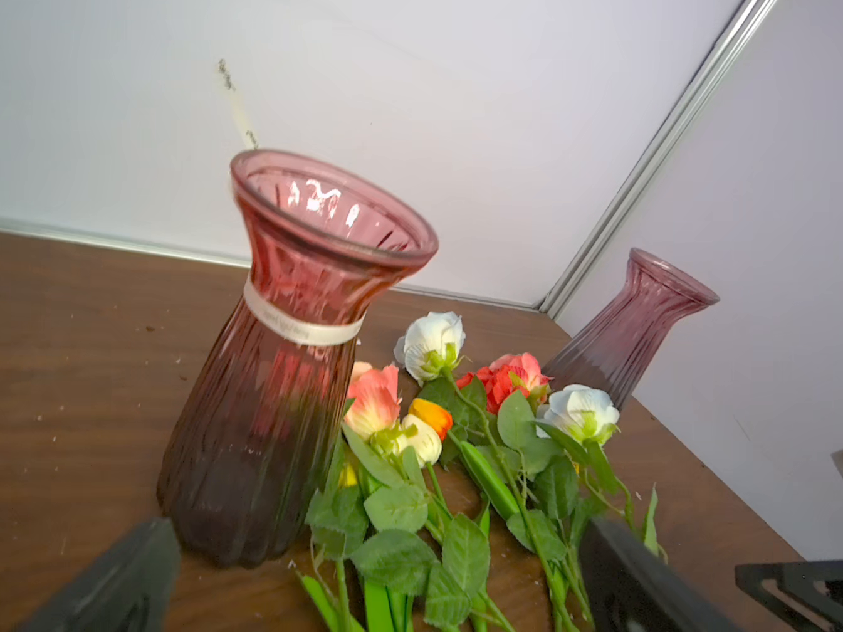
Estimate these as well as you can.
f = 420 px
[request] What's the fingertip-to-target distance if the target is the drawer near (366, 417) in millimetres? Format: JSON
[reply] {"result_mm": null}
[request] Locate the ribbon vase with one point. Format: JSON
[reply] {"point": [284, 376]}
